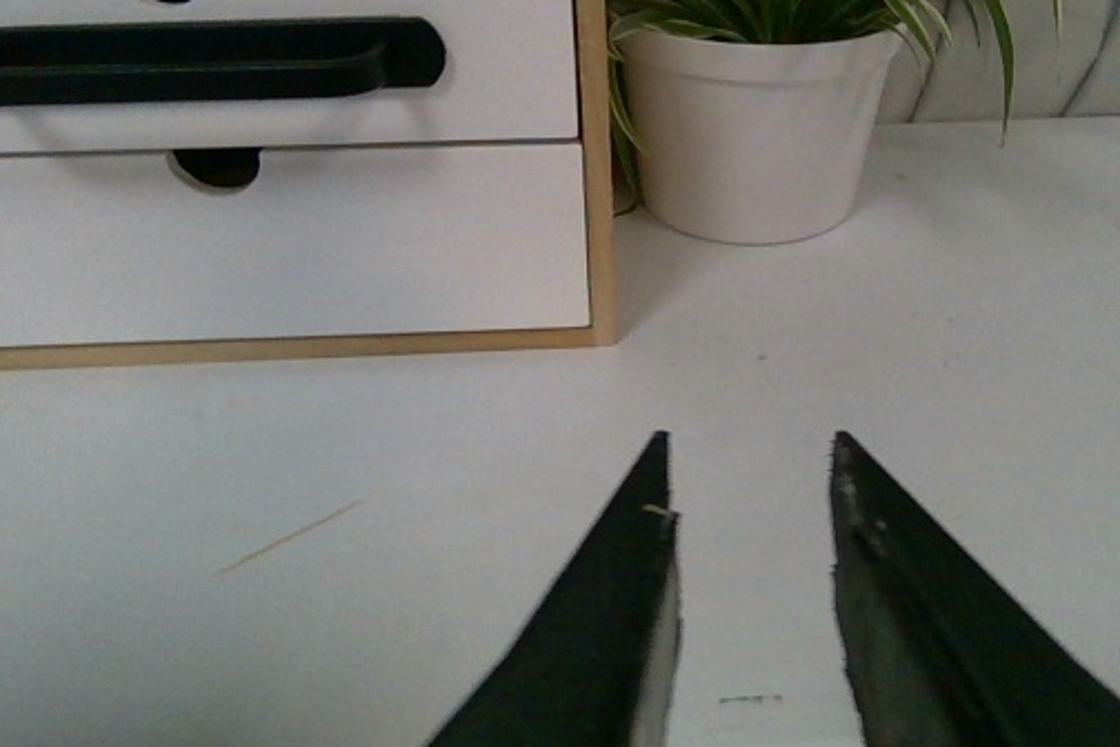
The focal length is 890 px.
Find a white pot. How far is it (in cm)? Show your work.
Pixel: (754, 132)
Edges: (638, 137), (870, 137)
Size in pixels = 870 - 638 = 232 px
Real size ≈ 13.8 cm
Depth = focal length × real size / size in pixels = 890 × 13.8 / 232 = 52.9 cm
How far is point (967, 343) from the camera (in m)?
0.460
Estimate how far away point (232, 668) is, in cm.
30.7
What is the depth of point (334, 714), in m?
0.292
